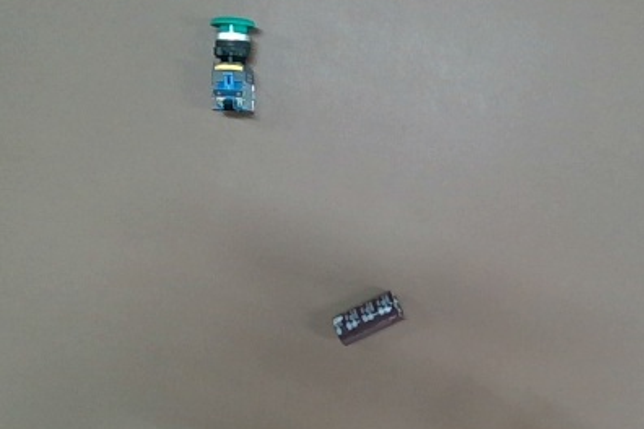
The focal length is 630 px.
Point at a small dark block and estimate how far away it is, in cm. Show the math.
Pixel: (376, 314)
Edges: (337, 332), (399, 303)
Apparent size = sqrt((399 - 337)^2 + (332 - 303)^2) = 68 px
Real size ≈ 6.3 cm
Depth = focal length * real size / apparent size = 630 * 6.3 / 68 = 58.4 cm
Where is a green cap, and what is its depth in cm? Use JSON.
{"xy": [228, 25], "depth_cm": 52.9}
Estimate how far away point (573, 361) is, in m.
0.61
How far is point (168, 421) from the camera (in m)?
0.63
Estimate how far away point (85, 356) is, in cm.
62.3
